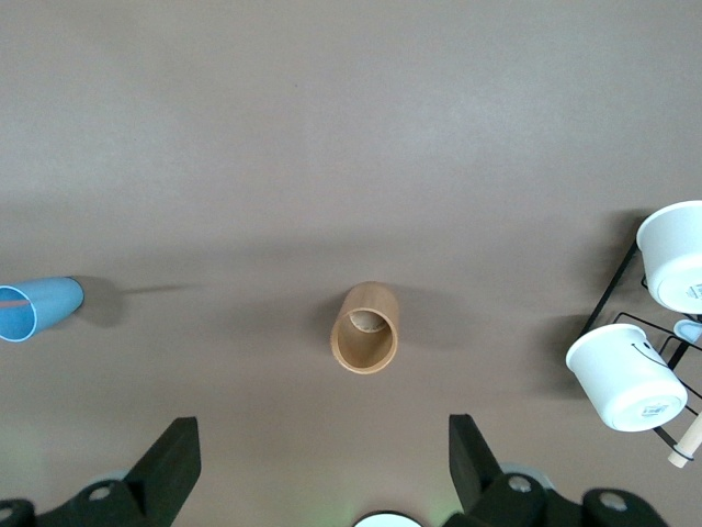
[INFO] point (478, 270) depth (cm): 58.5
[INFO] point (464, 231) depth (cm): 57.5
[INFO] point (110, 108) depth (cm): 58.4
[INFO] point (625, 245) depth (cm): 55.5
